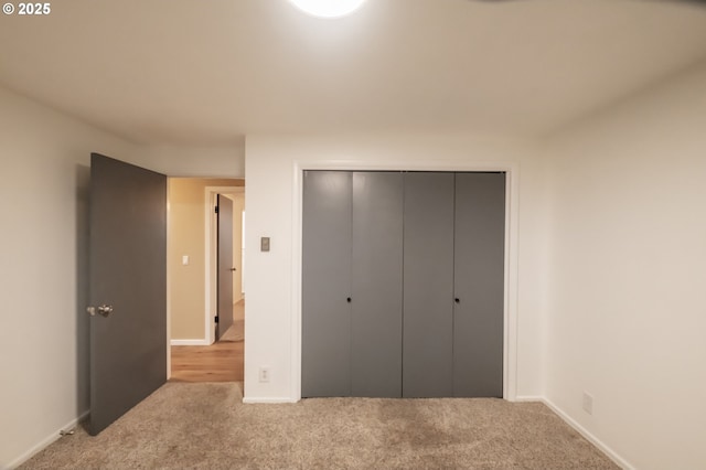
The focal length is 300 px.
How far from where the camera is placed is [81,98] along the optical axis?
1859mm

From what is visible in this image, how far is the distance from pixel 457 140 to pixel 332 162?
3.54 ft

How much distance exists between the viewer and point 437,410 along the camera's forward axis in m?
2.40

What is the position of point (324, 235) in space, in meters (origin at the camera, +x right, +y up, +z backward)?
(-0.24, 0.00, -2.59)

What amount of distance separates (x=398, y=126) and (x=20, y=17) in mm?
2010

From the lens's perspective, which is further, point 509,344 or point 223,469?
point 509,344

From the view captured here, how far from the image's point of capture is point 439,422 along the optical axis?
226cm

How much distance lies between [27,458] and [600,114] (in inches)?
168

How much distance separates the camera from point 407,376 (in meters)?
2.59

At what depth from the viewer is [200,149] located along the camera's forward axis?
112 inches

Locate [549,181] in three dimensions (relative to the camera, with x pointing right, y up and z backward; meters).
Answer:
(1.66, 0.45, -2.51)

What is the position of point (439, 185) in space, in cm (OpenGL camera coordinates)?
(76, 43, -260)

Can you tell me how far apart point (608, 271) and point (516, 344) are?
968 millimetres

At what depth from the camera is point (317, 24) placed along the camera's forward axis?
3.93 ft

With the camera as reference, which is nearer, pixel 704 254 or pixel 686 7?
pixel 686 7

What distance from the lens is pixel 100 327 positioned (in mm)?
2133

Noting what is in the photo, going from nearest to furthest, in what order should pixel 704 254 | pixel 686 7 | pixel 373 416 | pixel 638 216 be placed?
pixel 686 7
pixel 704 254
pixel 638 216
pixel 373 416

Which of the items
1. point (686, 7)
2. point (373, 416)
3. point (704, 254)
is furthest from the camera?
point (373, 416)

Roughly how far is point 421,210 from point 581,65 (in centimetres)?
139

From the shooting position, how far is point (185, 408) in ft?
7.97

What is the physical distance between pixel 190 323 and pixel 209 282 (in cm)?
59

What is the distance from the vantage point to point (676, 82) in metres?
1.54
